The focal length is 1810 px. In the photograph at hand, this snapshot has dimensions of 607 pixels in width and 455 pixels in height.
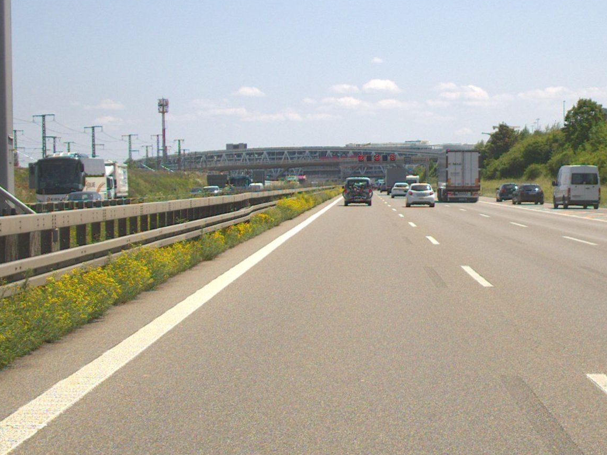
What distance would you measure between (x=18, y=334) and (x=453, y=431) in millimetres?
4254

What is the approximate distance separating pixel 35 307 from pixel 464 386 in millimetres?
4444

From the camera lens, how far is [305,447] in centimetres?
1005

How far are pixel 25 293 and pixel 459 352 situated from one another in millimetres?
3871

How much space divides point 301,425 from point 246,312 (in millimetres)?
8888

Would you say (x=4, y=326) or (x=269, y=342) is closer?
(x=4, y=326)

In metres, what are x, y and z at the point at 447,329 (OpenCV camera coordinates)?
(1.41, 0.99, 17.67)

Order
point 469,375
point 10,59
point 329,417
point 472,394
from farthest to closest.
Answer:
point 10,59
point 469,375
point 472,394
point 329,417

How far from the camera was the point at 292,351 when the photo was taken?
1562 centimetres

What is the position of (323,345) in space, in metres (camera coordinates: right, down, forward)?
(0.17, 1.05, 16.17)

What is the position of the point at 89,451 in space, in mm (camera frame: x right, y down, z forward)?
(-1172, 1218, 9966)

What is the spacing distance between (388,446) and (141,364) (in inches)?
185

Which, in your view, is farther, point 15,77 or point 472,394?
point 15,77

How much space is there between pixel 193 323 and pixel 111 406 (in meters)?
6.44

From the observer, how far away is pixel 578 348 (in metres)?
15.8

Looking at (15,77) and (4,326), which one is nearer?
(4,326)

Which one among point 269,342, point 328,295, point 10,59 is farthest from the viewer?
point 10,59

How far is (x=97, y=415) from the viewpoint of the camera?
11.4 m

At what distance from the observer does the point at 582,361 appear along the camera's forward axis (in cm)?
1464

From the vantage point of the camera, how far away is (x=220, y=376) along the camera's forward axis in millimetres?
13604

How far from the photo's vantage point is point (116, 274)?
19.4 metres

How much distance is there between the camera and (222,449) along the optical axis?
393 inches

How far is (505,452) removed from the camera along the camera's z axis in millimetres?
9932
